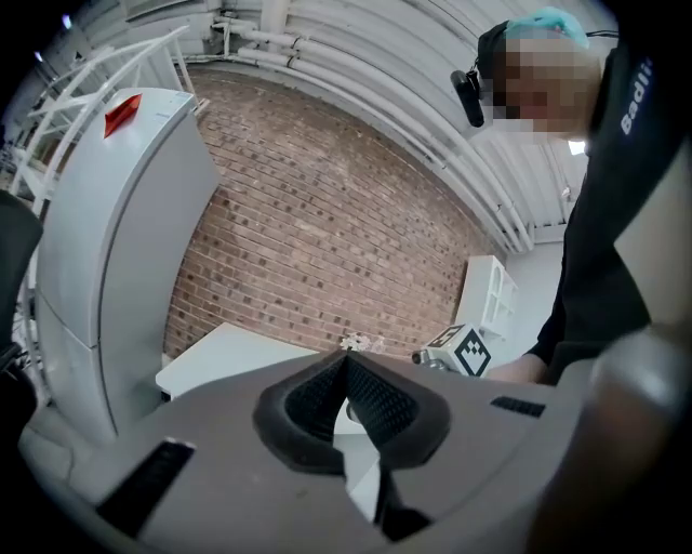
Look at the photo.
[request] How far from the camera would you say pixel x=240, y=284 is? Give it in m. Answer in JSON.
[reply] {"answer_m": 0.835}
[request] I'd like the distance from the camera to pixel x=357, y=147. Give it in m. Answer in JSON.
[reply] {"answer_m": 1.092}
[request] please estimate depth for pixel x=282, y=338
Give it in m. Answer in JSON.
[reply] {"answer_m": 0.915}
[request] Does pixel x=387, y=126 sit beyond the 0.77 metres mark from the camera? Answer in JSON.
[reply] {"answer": true}
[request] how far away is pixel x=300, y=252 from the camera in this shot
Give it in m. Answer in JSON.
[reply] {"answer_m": 0.952}
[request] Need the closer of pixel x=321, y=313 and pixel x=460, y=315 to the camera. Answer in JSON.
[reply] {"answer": "pixel x=321, y=313"}
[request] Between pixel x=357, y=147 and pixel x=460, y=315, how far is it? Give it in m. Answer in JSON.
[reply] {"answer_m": 1.741}
